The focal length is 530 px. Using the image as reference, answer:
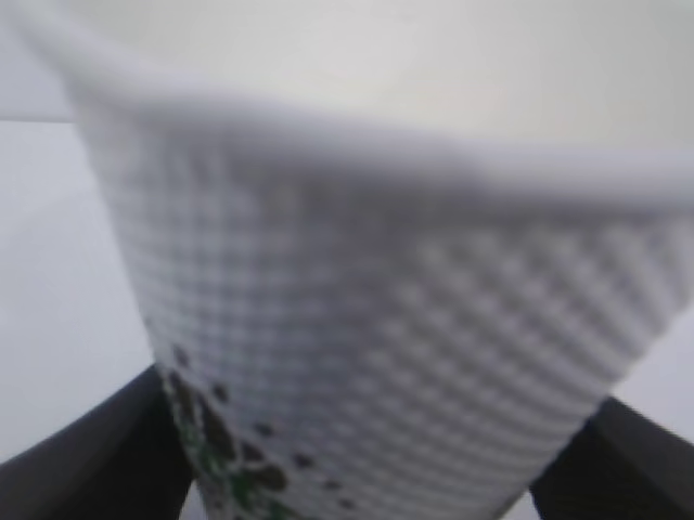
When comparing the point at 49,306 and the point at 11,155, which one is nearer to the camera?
the point at 49,306

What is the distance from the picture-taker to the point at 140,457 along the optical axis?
0.256ft

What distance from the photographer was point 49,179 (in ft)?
0.854

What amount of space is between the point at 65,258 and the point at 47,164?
79 millimetres

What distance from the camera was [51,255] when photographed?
21.7cm

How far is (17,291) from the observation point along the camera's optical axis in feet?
0.649

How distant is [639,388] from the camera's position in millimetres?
234

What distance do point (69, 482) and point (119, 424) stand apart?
0.047 ft

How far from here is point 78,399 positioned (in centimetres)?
16.6

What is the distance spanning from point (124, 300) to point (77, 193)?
80mm

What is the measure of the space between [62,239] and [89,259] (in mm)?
17

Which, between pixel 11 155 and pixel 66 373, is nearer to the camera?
pixel 66 373

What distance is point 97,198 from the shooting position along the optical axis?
0.258m

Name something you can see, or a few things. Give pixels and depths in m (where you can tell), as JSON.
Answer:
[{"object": "pale bench", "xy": [54, 272], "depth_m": 0.210}, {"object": "paper cup", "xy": [369, 326]}]

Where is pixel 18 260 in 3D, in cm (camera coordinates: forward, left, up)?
(21.1, 13.0, -0.6)

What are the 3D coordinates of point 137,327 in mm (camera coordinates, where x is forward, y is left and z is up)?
(199, 79, -31)

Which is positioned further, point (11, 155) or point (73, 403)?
point (11, 155)

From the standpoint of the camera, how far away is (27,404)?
162mm
